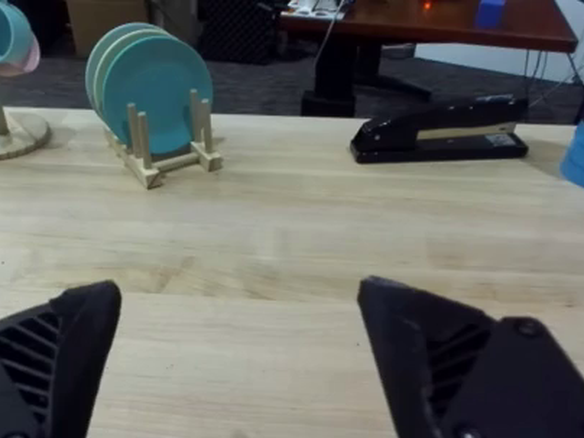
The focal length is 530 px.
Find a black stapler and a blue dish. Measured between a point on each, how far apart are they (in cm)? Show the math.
Black stapler: at (458, 130), depth ~ 54.6 cm
Blue dish: at (158, 70), depth ~ 50.6 cm
Difference across the image ~ 30.8 cm
Depth difference = 54.6 - 50.6 = 4.0 cm
Total distance = sqrt(difference across the image**2 + depth difference**2) = sqrt(30.8**2 + 4.0**2) = 31.1 cm
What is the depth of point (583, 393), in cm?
11.5
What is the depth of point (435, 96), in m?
2.538
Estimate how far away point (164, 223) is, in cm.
47.3
